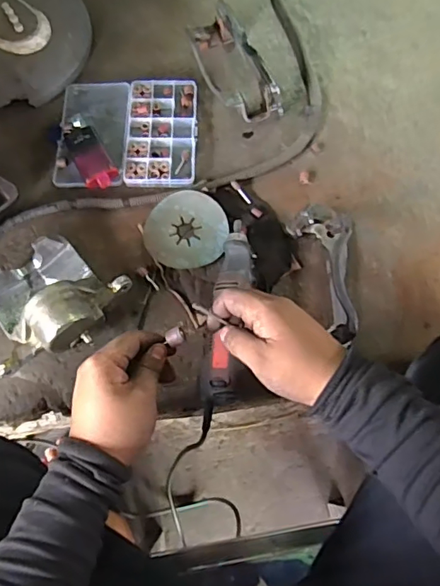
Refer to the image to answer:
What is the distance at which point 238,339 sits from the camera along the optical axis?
39.2cm

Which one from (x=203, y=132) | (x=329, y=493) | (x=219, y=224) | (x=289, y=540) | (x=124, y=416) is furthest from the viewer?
(x=329, y=493)

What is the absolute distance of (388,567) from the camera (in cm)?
39.0

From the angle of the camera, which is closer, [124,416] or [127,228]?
[124,416]

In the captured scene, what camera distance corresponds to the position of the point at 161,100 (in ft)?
2.335

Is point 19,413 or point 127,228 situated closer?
point 19,413

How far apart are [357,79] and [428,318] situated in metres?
0.380

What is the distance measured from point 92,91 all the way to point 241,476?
0.626 metres

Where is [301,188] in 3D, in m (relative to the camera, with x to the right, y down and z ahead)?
(0.112, -0.146, 0.695)

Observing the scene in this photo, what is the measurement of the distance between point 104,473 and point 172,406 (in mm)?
253

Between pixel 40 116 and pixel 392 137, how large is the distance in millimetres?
512

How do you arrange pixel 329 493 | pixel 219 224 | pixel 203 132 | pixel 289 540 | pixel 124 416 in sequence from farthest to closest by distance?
pixel 329 493, pixel 203 132, pixel 219 224, pixel 289 540, pixel 124 416

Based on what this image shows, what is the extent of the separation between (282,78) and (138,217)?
0.317m

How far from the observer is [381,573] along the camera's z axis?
39.0 cm

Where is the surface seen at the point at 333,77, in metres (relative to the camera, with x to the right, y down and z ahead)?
(0.171, -0.329, 0.755)

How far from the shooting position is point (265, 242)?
25.16 inches

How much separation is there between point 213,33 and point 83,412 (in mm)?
618

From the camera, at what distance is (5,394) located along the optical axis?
0.598 meters

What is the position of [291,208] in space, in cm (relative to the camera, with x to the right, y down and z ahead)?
(9.6, -11.6, 68.3)

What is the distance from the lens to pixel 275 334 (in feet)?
1.242

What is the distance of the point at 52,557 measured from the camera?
321 mm

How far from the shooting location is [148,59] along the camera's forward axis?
750 millimetres
